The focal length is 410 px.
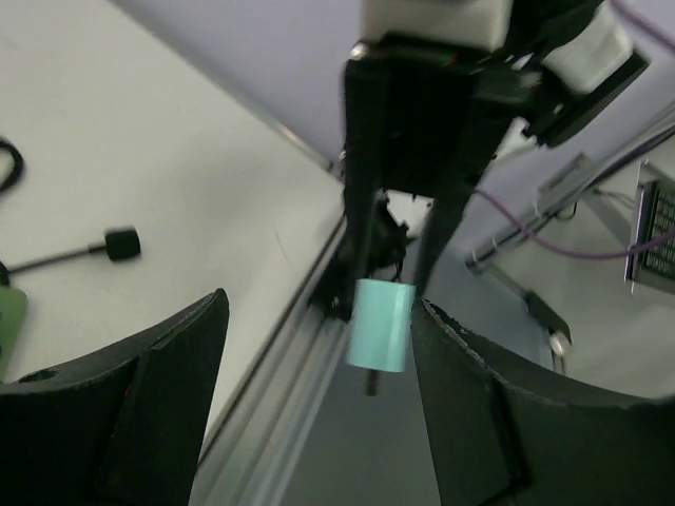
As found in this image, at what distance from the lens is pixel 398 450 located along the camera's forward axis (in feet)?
1.769

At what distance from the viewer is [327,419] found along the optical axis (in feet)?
1.676

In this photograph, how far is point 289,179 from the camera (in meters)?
0.740

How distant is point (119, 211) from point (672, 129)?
0.817 m

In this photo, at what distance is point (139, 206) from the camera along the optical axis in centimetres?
53.7

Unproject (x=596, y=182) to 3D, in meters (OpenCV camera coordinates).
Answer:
(0.456, -0.128, 0.716)

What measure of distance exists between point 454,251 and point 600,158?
0.322 meters

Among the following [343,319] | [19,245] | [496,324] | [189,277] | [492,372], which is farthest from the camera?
[496,324]

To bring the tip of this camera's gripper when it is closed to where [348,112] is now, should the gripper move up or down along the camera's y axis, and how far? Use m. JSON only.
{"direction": "up", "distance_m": 0.081}

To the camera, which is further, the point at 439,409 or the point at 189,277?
the point at 189,277

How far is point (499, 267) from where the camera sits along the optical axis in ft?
3.204

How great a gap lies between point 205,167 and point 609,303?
0.985 metres

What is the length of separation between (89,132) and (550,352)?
947mm

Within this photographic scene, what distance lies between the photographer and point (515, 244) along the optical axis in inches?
33.20

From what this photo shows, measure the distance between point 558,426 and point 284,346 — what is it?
50.4 cm

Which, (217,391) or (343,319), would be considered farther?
(343,319)

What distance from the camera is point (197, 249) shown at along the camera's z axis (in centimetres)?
54.9

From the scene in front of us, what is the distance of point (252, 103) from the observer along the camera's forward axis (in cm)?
83.1

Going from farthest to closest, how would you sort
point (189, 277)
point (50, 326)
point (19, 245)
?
point (189, 277) → point (19, 245) → point (50, 326)

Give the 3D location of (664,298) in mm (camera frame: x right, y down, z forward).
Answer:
(484, 64, 601)

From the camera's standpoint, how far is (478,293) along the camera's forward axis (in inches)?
34.04

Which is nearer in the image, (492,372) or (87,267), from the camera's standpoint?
(492,372)

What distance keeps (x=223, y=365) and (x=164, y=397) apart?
40.4 centimetres

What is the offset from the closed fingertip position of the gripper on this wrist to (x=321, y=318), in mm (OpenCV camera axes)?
(-15, 73, 446)

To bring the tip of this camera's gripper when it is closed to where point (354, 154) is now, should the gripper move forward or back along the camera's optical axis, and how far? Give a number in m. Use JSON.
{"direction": "forward", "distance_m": 0.044}

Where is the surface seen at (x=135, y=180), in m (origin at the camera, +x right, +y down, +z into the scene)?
(-0.272, -0.102, 0.557)

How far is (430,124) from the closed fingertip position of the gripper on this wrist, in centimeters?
10.2
